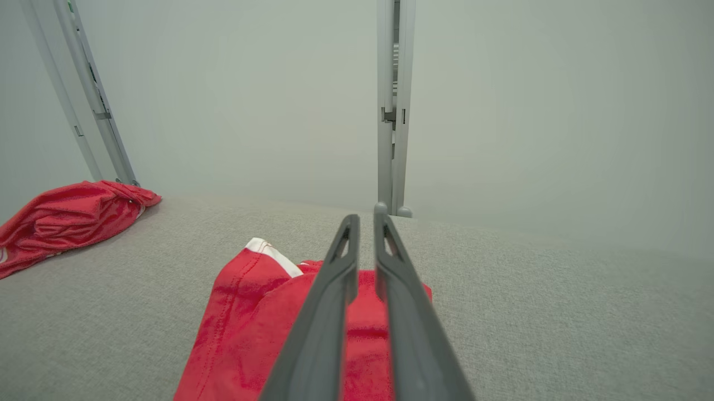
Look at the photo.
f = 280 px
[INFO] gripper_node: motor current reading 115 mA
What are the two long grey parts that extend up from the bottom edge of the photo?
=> The gripper's fingers
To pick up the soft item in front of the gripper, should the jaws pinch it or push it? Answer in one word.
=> Pinch
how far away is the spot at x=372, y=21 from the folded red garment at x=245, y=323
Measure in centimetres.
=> Estimated: 64.2 cm.
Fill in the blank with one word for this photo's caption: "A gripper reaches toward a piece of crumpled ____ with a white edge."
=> Fabric
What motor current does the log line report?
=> 115 mA
